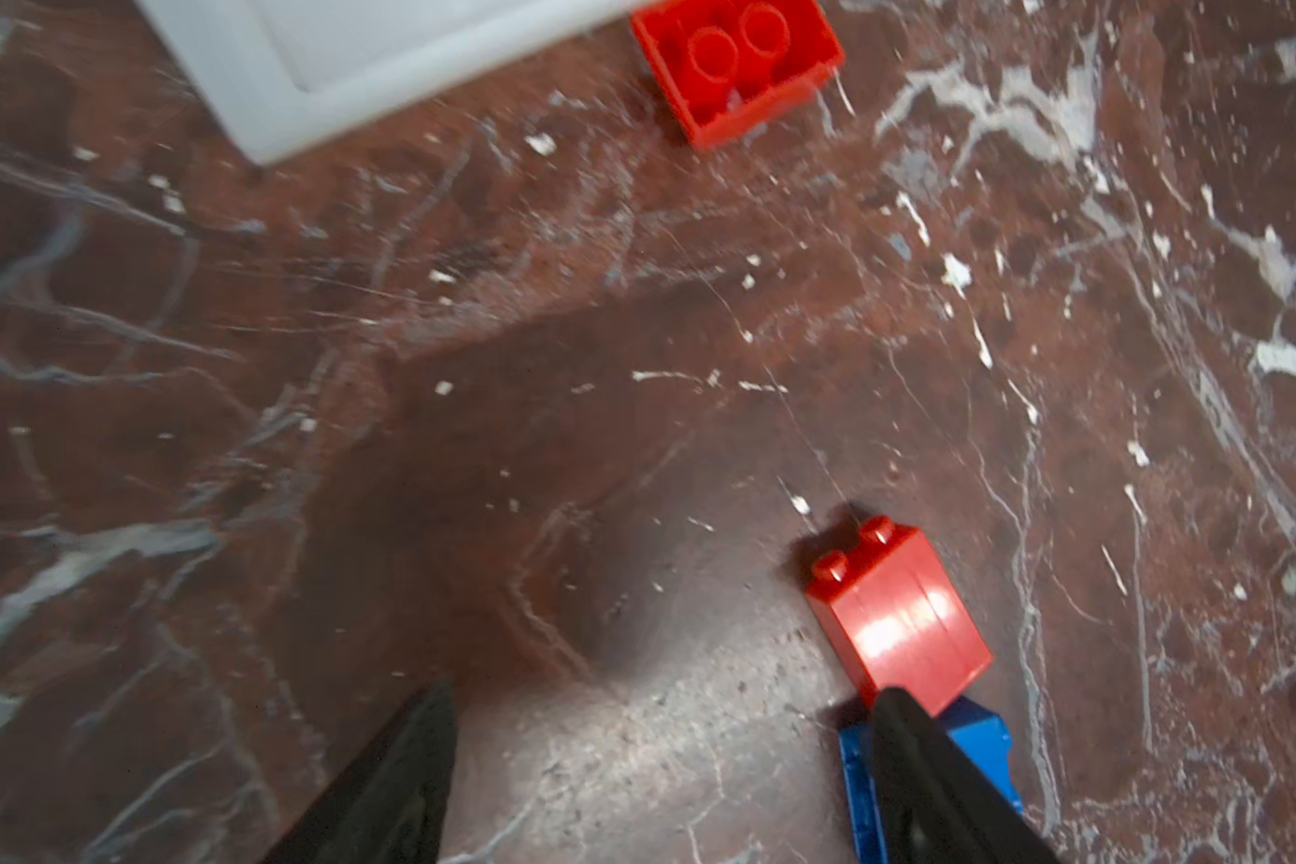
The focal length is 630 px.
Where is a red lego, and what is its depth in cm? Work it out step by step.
Pixel: (885, 599)
Opposite edges: (838, 654), (954, 590)
Size in pixels = √((954 − 838)² + (654 − 590)²) = 132 px
Physical size ≈ 3.4 cm
Depth = focal length × physical size ÷ size in pixels = 630 × 3.4 ÷ 132 = 16.2 cm
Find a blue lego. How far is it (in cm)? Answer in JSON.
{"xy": [978, 731], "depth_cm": 16.0}
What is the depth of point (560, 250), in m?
0.165
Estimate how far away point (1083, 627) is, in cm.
18.9
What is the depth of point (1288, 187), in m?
0.230
